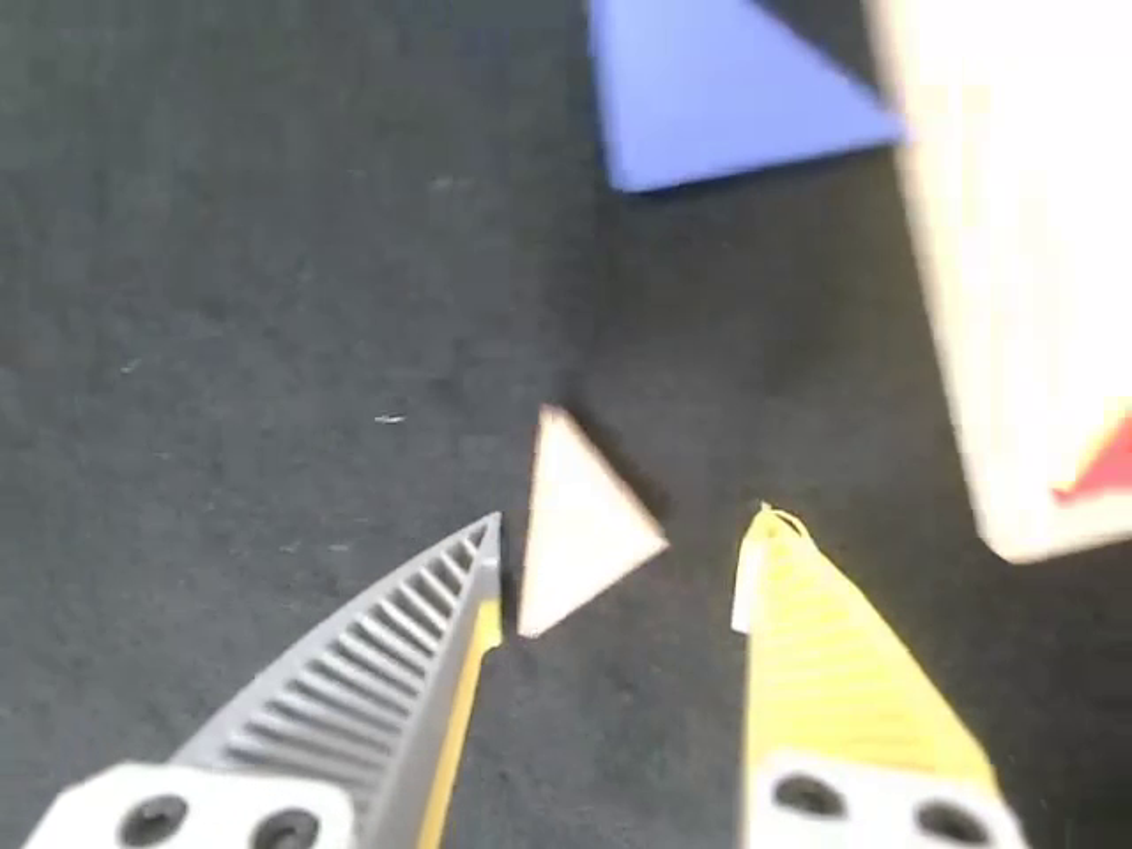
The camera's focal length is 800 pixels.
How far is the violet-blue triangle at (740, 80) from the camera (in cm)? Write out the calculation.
Real span: about 3.9 cm
Edge pixels: (598, 99), (842, 67)
Apparent span = sqrt((842 - 598)^2 + (99 - 67)^2) = 246 px
Distance = focal length * real span / apparent span = 800 * 3.9 / 246 = 12.7 cm
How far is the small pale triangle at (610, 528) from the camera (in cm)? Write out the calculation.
Real span: about 2.7 cm
Edge pixels: (529, 520), (664, 534)
Apparent span = sqrt((664 - 529)^2 + (534 - 520)^2) = 136 px
Distance = focal length * real span / apparent span = 800 * 2.7 / 136 = 15.9 cm
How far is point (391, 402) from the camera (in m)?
0.156
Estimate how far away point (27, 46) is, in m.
0.142
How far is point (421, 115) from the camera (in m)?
0.140
